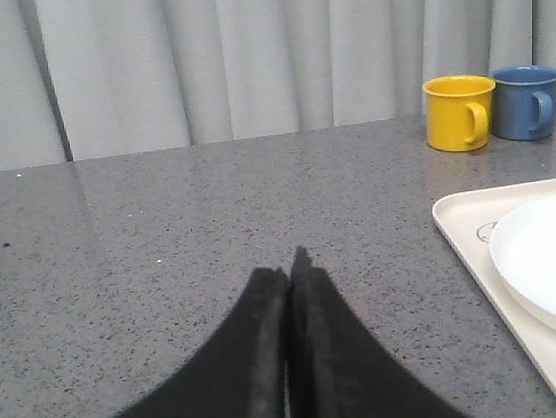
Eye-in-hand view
Operator: How far is point <295, 294> from me, looking through this camera, in centimetres?
Robot: About 11.4 cm
Operator: Where along the depth axis is point <87, 44>, counting from the camera, in centimetres?
Robot: About 66.8 cm
Operator: What depth would a depth sensor at the camera report for point <386, 371>, in centimetres?
Robot: About 8.0 cm
Operator: Estimate the distance between the camera and point <227, 212>. (in centimetres)
Robot: About 55.6 cm
Operator: Which is more close to camera, point <2, 207> or point <413, 259>?
Robot: Point <413, 259>
Operator: Estimate the true distance between point <87, 44> and point <205, 258>. (in centimetres)
Robot: About 34.3 cm
Operator: How much distance separates the camera from point <205, 258>, in centimetres?
Robot: About 48.4 cm
Operator: dist point <227, 212> to point <386, 371>, in centimetres?
Robot: About 48.1 cm
